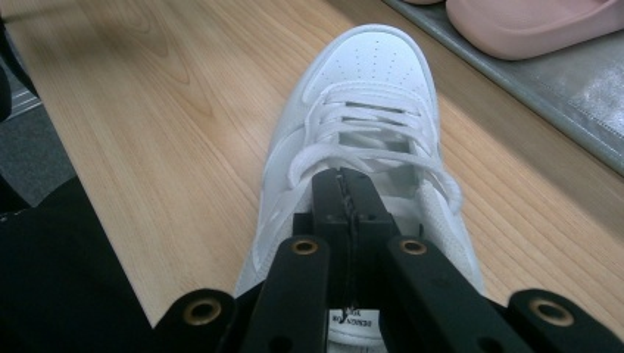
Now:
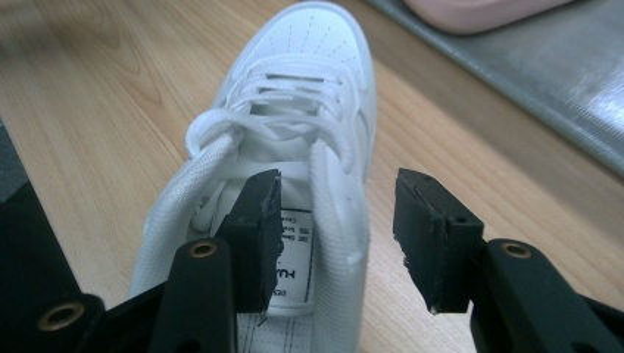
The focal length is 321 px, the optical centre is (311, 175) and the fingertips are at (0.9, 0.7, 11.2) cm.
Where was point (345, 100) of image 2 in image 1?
[427, 133]
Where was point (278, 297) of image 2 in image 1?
[361, 327]
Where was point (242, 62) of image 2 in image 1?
[310, 84]
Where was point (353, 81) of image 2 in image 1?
[428, 112]
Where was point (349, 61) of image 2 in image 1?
[419, 89]
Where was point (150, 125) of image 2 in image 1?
[203, 138]
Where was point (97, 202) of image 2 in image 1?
[153, 214]
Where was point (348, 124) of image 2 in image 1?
[436, 159]
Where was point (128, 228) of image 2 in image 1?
[186, 243]
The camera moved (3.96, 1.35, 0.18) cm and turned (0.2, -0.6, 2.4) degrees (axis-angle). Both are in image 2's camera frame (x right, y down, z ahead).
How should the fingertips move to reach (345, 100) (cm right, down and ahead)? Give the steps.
Same point in image 1: (427, 133)
Lens distortion: small
Without the rotation = (427, 133) rotated by (-0.2, 0.6, -2.4) degrees = (429, 129)
Shift in x = 429 - 345 = 84 px
Pixels from centre = 429 - 311 = 118 px
Depth = (focal length * move right - pixels from centre * move ahead) / shift = (321 * 3.96 - 118 * 0.18) / 84 = (1271.16 - 21.24) / 84 = 1249.92 / 84 = 14.9 cm
Right of the camera = (x - centre x) * depth / focal length = (345 - 311) * 14.9 / 321 = 1.6 cm
Down from the camera = (y - centre y) * depth / focal length = (100 - 175) * 14.9 / 321 = -3.5 cm
From the fingertips = (right, down, depth) - fingertips = (1.6, -3.5, 14.9) - (0.9, 0.7, 11.2) = (0.7, -4.2, 3.7) cm
Between the fingers? no
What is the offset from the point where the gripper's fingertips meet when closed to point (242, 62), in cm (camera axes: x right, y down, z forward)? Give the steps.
Same point in image 1: (310, 84)
Lens distortion: small
Without the rotation = (310, 84) rotated by (-0.2, 0.6, -2.4) degrees = (310, 85)
Shift in x = 310 - 242 = 68 px
Pixels from centre = 310 - 311 = -1 px
Depth = (focal length * move right - pixels from centre * move ahead) / shift = (321 * 3.96 - (-1) * 0.18) / 68 = (1271.16 - (-0.18)) / 68 = 1271.34 / 68 = 18.7 cm
Right of the camera = (x - centre x) * depth / focal length = (242 - 311) * 18.7 / 321 = -4.0 cm
Down from the camera = (y - centre y) * depth / focal length = (62 - 175) * 18.7 / 321 = -6.6 cm
From the fingertips = (right, down, depth) - fingertips = (-4.0, -6.6, 18.7) - (0.9, 0.7, 11.2) = (-4.9, -7.3, 7.5) cm
Between the fingers? no
